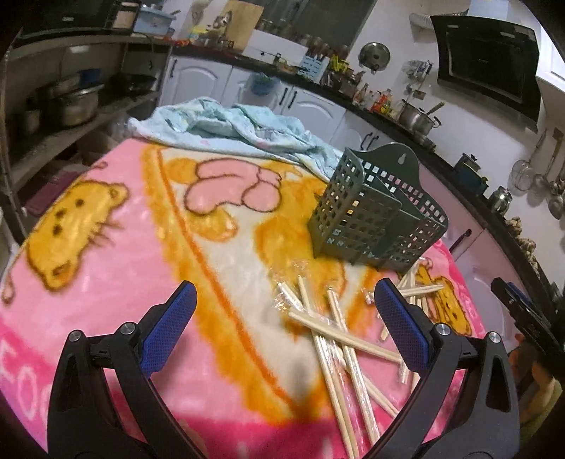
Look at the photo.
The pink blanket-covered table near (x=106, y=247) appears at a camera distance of 0.16 m.
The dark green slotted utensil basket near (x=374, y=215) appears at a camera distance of 0.23 m.
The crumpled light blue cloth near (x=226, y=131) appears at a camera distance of 0.41 m.
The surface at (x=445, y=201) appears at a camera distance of 0.59 m.
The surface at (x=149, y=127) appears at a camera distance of 0.32 m.
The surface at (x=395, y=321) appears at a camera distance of 0.08 m.
